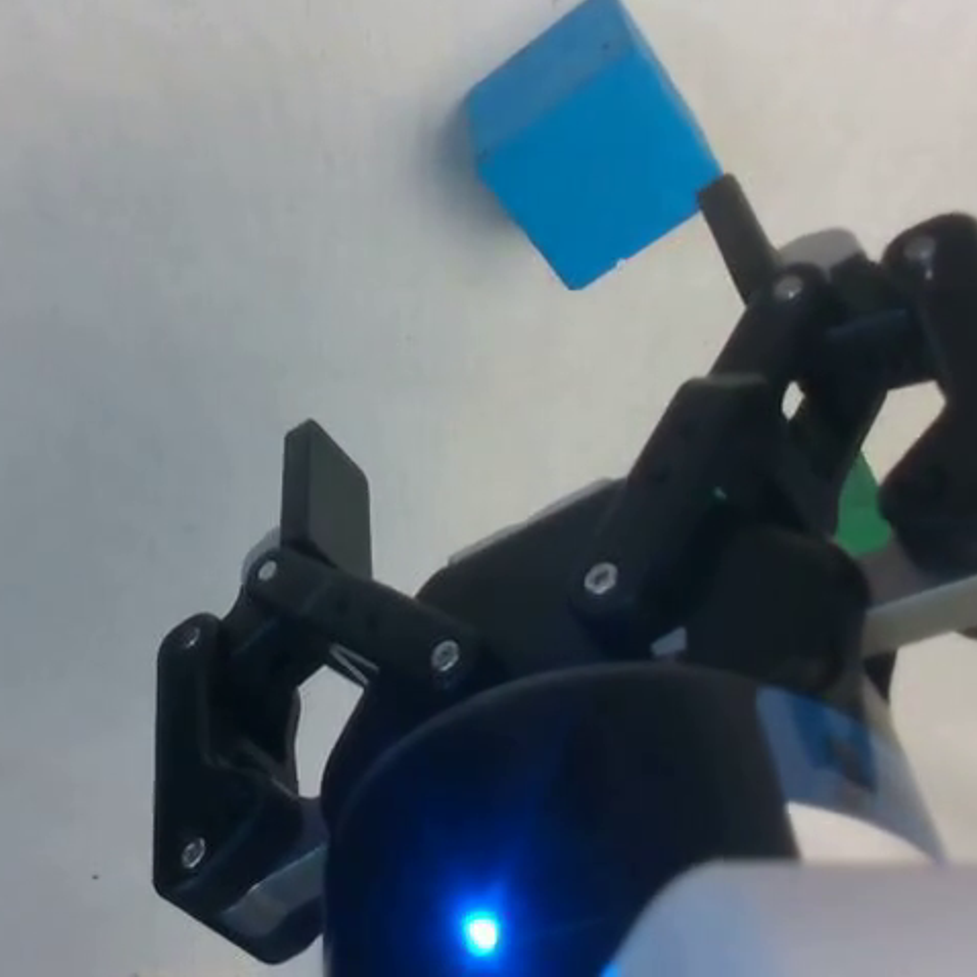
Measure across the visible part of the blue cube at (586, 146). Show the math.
Physical size ≈ 6.6 cm
Edge pixels: (524, 50), (649, 243)
Size in the image = √((649 - 524)² + (243 - 50)²) = 230 px
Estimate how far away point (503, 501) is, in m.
0.460
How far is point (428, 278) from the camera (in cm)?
40.3
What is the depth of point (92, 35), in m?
0.357
